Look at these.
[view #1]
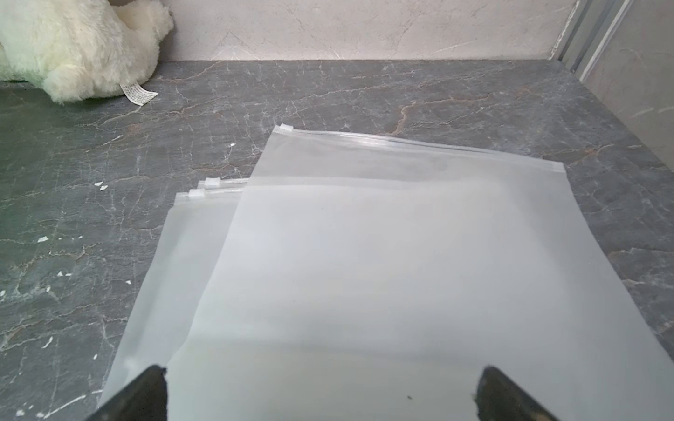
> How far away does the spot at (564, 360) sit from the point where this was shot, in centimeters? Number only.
17
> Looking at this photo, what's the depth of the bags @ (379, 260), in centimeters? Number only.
20
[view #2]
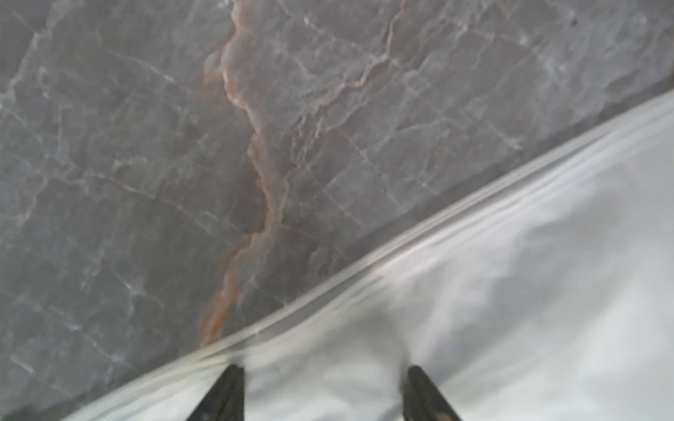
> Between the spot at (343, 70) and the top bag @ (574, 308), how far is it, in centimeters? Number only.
9
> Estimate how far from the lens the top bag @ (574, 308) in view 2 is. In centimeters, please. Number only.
9
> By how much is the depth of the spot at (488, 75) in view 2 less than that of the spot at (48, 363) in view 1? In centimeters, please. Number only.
8
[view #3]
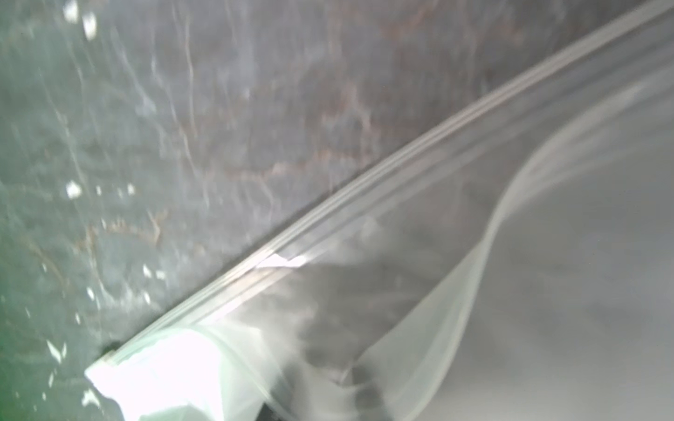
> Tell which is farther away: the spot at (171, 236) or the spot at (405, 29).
spot at (171, 236)
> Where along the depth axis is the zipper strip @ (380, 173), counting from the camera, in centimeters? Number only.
8
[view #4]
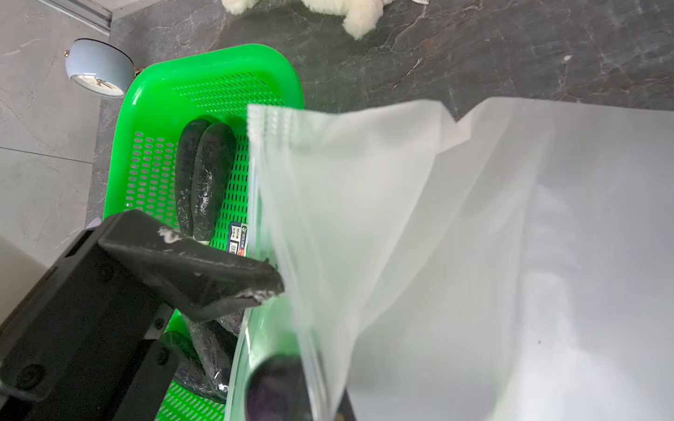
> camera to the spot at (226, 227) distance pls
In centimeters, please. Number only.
38
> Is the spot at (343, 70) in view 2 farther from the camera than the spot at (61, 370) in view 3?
No
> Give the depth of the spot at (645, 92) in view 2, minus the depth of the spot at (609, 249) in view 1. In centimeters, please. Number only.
-12
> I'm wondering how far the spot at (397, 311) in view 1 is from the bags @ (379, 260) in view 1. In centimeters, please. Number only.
3
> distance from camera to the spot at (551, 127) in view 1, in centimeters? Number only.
30
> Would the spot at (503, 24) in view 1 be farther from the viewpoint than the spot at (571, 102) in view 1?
Yes
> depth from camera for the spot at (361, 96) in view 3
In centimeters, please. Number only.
7
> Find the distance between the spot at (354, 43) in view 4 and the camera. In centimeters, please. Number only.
31
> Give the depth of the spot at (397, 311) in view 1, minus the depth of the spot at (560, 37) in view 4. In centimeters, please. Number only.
-5
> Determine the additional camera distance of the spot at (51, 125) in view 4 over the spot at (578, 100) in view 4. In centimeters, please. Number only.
36
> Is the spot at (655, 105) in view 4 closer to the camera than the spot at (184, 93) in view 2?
No
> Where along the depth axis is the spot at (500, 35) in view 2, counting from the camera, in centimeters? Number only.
8
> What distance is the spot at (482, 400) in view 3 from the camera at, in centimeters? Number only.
10
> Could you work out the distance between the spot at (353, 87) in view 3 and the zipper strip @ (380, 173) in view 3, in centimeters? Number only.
2
